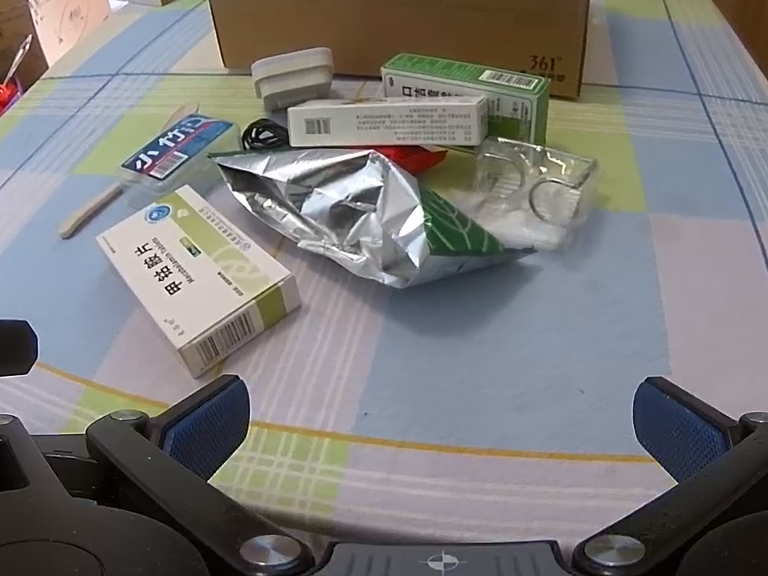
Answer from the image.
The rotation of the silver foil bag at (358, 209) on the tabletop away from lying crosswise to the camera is 39°.
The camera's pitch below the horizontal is 47°.
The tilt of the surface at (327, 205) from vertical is 47°.
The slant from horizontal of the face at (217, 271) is 1°.
